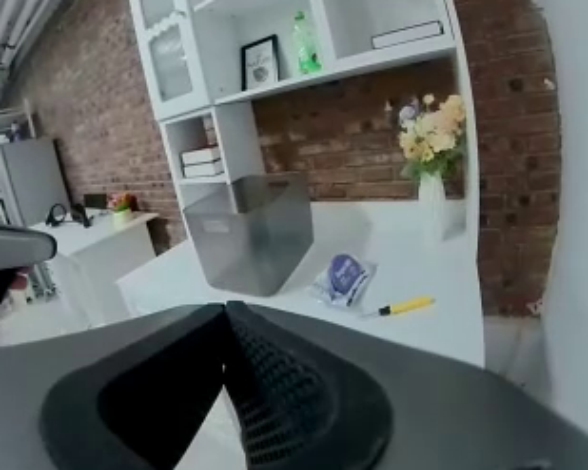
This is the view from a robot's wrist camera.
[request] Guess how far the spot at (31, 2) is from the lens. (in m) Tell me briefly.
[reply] Roughly 1.09 meters.
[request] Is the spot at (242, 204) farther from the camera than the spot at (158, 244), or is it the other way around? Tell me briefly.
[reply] The spot at (158, 244), I'd say.
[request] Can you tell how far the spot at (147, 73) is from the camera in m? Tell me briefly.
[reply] The spot at (147, 73) sits about 0.86 meters away.
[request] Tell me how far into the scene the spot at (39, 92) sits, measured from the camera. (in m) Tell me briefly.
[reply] It's roughly 1.93 meters from the lens.
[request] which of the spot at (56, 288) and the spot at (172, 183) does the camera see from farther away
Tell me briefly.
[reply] The spot at (56, 288), I'd say.
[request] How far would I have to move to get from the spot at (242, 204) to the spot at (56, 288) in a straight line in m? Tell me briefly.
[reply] Estimated: 2.08 meters.
